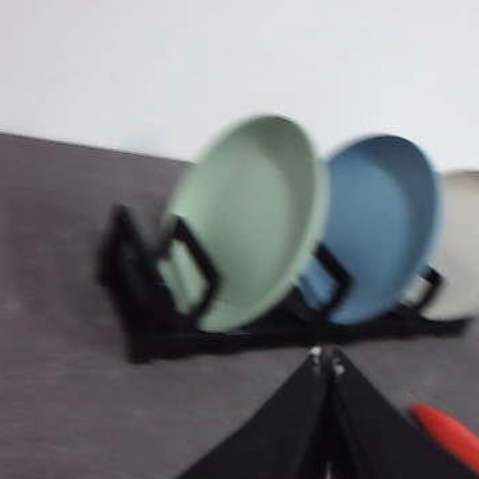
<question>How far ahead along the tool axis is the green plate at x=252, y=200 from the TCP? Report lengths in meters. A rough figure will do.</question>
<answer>Approx. 0.42 m.</answer>
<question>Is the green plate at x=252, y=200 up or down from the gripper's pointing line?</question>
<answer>Down.</answer>
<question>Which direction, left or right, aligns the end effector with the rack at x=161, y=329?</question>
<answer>Left.</answer>
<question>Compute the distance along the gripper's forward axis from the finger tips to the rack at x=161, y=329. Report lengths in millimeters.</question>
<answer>Approx. 323 mm.</answer>
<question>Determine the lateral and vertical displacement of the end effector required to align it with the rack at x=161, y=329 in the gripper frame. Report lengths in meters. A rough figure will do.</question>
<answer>Left: 0.13 m, down: 0.16 m.</answer>
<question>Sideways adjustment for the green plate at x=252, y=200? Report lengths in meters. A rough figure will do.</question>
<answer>Left: 0.07 m.</answer>
